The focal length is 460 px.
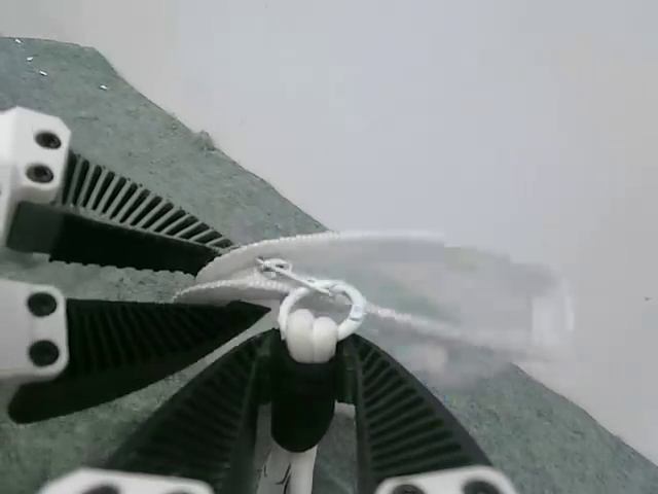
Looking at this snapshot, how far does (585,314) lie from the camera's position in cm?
42.2

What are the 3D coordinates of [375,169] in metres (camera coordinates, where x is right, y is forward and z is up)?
(0.039, 0.475, 0.081)

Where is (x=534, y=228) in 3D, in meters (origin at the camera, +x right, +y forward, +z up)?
(0.178, 0.423, 0.017)

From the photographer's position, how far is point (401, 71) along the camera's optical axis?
43.9 centimetres

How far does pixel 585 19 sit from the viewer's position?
14.37 inches

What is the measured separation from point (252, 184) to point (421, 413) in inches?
17.79

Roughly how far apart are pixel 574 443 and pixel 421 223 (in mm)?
236

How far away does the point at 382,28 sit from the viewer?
1.435ft

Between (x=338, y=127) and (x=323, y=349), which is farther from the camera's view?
(x=338, y=127)

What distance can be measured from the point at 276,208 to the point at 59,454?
1.036ft

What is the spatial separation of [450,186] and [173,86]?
356 millimetres

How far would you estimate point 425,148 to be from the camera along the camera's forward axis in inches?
17.60

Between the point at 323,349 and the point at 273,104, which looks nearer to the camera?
the point at 323,349

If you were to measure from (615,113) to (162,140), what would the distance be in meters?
0.44

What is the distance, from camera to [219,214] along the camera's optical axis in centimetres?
45.0

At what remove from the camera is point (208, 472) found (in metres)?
0.08

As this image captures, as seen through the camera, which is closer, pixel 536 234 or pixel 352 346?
pixel 352 346

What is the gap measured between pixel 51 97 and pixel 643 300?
0.61 metres

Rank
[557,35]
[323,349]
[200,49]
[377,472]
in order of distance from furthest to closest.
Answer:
[200,49], [557,35], [323,349], [377,472]

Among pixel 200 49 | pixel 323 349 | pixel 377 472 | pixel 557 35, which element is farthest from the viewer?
pixel 200 49

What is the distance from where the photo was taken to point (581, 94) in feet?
1.25

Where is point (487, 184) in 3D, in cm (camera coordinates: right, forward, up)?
(13.9, 43.1, 5.9)

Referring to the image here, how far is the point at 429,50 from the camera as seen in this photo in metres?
0.43
